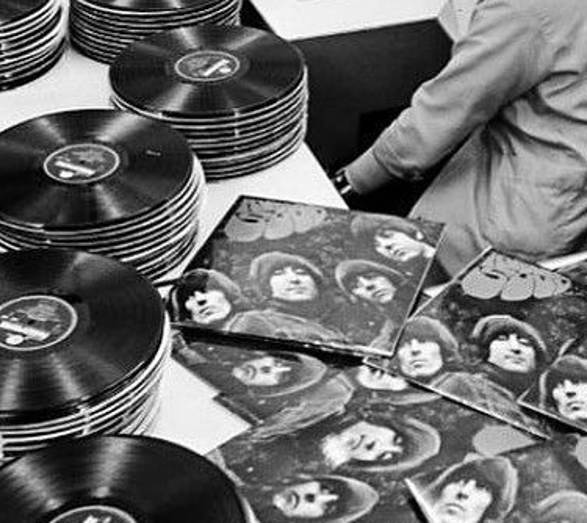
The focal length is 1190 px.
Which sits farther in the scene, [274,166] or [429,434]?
[274,166]

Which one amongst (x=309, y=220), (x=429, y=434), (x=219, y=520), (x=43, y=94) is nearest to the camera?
(x=219, y=520)

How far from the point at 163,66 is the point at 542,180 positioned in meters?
0.69

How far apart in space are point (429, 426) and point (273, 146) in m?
0.69

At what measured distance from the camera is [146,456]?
132 cm

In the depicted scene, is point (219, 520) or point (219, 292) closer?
point (219, 520)

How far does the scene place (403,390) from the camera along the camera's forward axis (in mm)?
1578

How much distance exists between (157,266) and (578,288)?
62 cm

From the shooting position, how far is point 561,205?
209cm

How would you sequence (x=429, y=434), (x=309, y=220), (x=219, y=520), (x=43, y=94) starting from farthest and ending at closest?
(x=43, y=94) → (x=309, y=220) → (x=429, y=434) → (x=219, y=520)

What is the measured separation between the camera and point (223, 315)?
1.69 m

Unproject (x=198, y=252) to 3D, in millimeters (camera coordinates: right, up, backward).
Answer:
(-145, 14, -1811)

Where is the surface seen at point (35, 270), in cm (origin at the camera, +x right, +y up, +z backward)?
(-33, -1, -156)

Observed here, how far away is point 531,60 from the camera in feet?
6.49

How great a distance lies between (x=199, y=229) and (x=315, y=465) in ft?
1.82

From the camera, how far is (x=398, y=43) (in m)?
2.44

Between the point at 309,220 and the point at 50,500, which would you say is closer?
the point at 50,500

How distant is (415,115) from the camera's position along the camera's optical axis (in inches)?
83.5

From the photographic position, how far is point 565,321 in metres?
1.68

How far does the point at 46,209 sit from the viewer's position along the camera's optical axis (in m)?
1.71

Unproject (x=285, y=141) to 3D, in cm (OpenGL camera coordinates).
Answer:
(-1, 21, -205)

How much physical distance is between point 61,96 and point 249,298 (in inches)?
27.4

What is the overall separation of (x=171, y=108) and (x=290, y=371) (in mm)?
561
